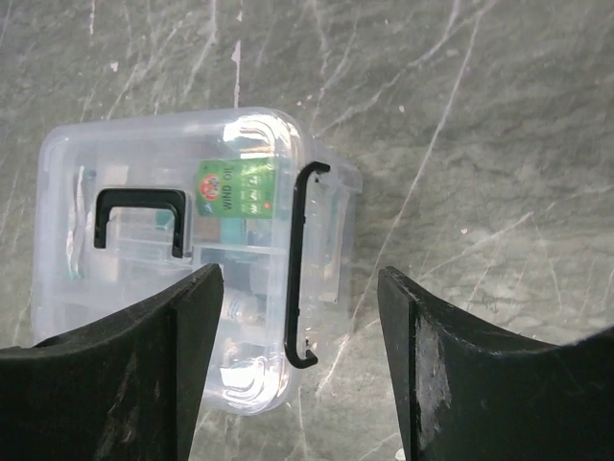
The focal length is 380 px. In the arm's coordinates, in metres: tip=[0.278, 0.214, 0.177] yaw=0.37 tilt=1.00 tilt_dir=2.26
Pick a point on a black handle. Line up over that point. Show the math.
Black handle: at (295, 258)
Spot straight below the gripper: (402, 258)
Error right in the picture: about -0.026 m
Error up in the picture: about 0.004 m
Picture right, in the arm's axes = (cos(yaw), sin(yaw)) = (cos(0.37), sin(0.37)) = (0.932, 0.362)
Picture up, in the arm's axes = (-sin(yaw), cos(yaw)) = (-0.362, 0.932)
Move = error right * picture right + error up * picture up = -0.026 * (0.932, 0.362) + 0.004 * (-0.362, 0.932) = (-0.026, -0.006) m
Goal = tip + move = (0.278, 0.214) + (-0.026, -0.006) = (0.252, 0.208) m
Distance to move = sqrt((-0.026)^2 + (-0.006)^2) = 0.027 m
Lined up already (within 0.02 m)? 0.027 >= 0.02, so no
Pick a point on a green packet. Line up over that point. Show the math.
Green packet: at (233, 187)
Spot straight below the gripper: (402, 258)
Error right in the picture: about -0.065 m
Error up in the picture: about 0.042 m
Picture right, in the arm's axes = (cos(yaw), sin(yaw)) = (cos(0.37), sin(0.37)) = (0.932, 0.362)
Picture up, in the arm's axes = (-sin(yaw), cos(yaw)) = (-0.362, 0.932)
Move = error right * picture right + error up * picture up = -0.065 * (0.932, 0.362) + 0.042 * (-0.362, 0.932) = (-0.076, 0.016) m
Goal = tip + move = (0.278, 0.214) + (-0.076, 0.016) = (0.202, 0.230) m
Distance to move = sqrt((-0.076)^2 + 0.016^2) = 0.078 m
Lined up already (within 0.02 m)? 0.078 >= 0.02, so no
